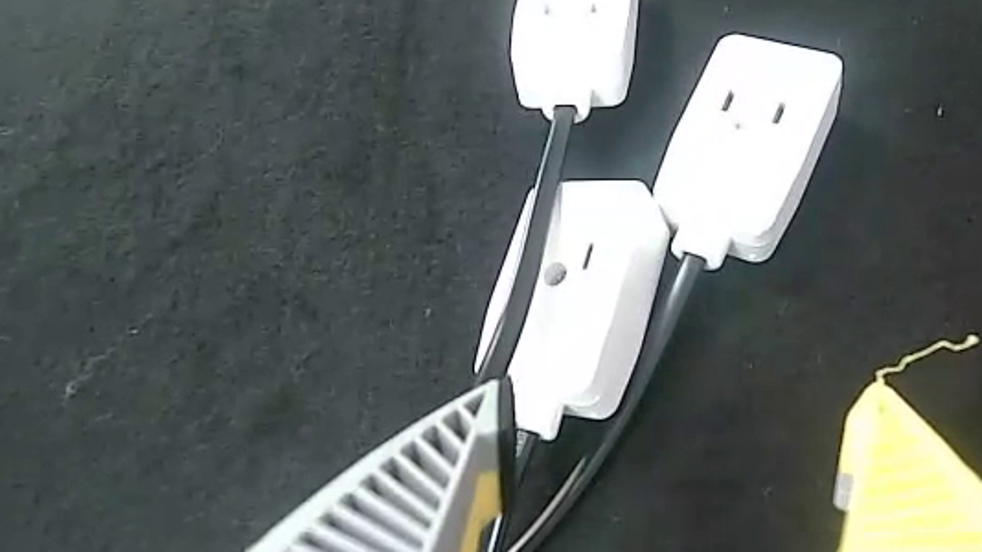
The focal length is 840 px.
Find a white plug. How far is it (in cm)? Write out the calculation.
Pixel: (756, 124)
Opposite edges: (679, 124), (809, 177)
Size in pixels = sqrt((809 - 679)^2 + (177 - 124)^2) = 140 px
Actual size: about 3.0 cm
Depth = focal length * actual size / size in pixels = 840 * 3.0 / 140 = 18.0 cm
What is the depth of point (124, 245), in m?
0.220
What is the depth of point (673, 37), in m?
0.222
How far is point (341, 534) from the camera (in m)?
0.092
